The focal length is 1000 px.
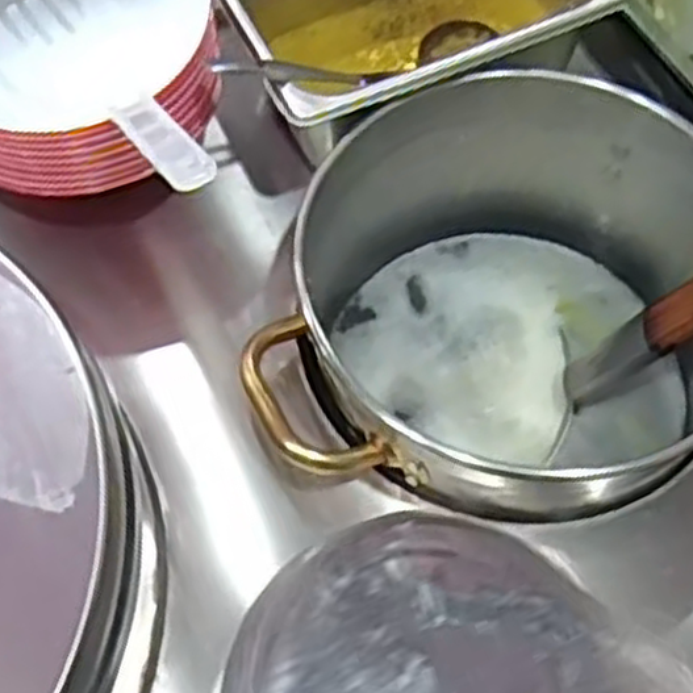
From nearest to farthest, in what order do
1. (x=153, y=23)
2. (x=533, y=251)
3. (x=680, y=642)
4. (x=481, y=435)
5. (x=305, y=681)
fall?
(x=305, y=681)
(x=680, y=642)
(x=153, y=23)
(x=481, y=435)
(x=533, y=251)

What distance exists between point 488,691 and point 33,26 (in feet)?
1.83

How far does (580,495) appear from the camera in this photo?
2.045 ft

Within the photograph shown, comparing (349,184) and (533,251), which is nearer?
(349,184)

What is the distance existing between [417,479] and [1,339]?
253mm

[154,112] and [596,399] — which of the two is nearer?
[154,112]

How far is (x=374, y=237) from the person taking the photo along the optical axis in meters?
0.74

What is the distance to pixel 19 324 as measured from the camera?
1.792ft

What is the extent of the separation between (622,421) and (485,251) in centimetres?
18.5

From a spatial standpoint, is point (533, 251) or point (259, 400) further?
point (533, 251)

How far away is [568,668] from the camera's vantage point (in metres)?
0.35

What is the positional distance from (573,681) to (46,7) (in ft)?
1.91

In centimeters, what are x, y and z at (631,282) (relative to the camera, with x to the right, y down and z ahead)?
(23.1, -5.2, 80.0)

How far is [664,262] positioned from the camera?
754 mm

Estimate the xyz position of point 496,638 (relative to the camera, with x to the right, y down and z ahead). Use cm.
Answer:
(5.5, 10.6, 35.9)

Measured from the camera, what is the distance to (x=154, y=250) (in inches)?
32.68

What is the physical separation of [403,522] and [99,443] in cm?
19.8

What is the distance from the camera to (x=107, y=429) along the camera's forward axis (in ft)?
1.76

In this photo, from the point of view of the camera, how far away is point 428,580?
0.37 m

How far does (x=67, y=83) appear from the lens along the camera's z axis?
2.119 feet

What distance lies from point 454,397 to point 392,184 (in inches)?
6.70

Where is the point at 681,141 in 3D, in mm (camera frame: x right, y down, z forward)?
(227, -139, 671)

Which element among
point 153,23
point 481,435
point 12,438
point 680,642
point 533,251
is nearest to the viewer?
point 12,438
